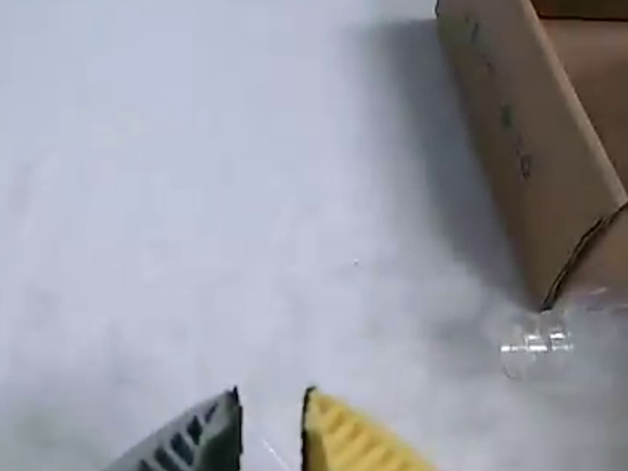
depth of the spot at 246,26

Close to 28.3 cm.

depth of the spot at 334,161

Close to 25.1 cm.

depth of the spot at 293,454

Close to 18.9 cm.

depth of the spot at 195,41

Close to 27.5 cm.

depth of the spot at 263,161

Close to 24.7 cm.

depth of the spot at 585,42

Close to 31.5 cm.

